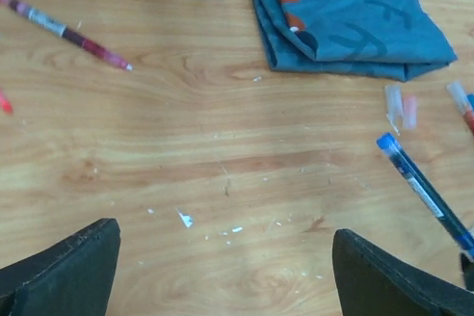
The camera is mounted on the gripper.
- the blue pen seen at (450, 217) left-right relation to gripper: right
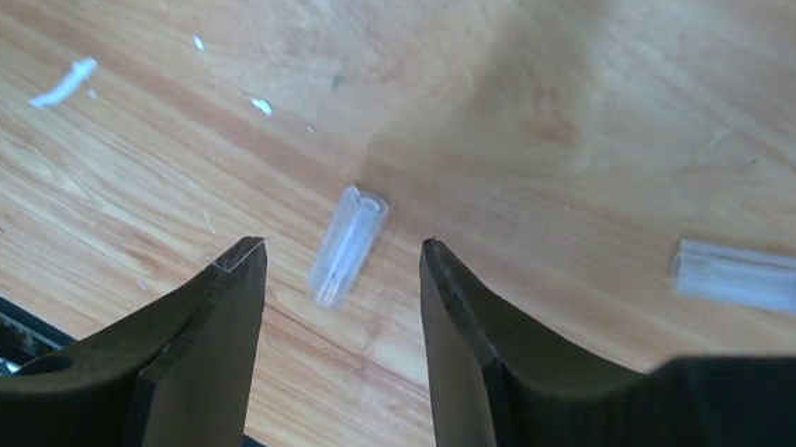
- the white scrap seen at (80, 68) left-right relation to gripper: left
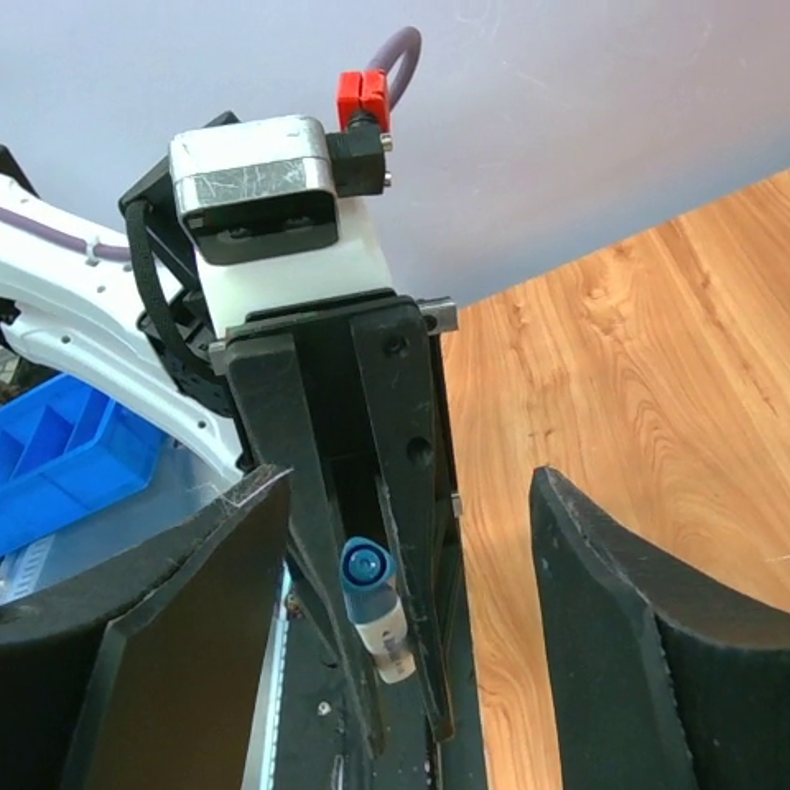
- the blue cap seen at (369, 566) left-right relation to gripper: left
